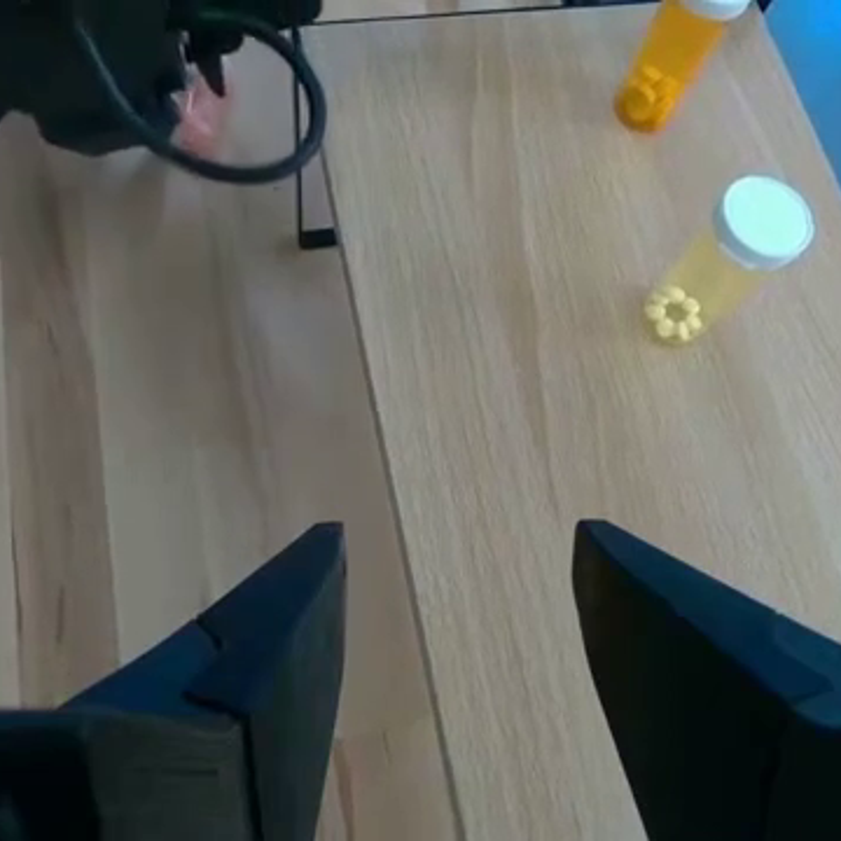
> State the lateral offset of the yellow bottle at pixel (762, 232) with respect to the gripper tips. Roughly is fine.
The horizontal offset in the image from the tool tip to the yellow bottle at pixel (762, 232) is 88 mm right.
> How far is the yellow bottle at pixel (762, 232) in front of your fingers, counting only the gripper's forward direction? Roughly is fine.
The forward offset of the yellow bottle at pixel (762, 232) from the gripper's fingertips along the gripper's pointing direction is 116 mm.
> Need the vertical delta between the gripper's pointing axis and the yellow bottle at pixel (762, 232) in tool coordinates. Roughly is fine.
In tool coordinates, the vertical delta from the gripper's pointing axis to the yellow bottle at pixel (762, 232) is 32 mm up.
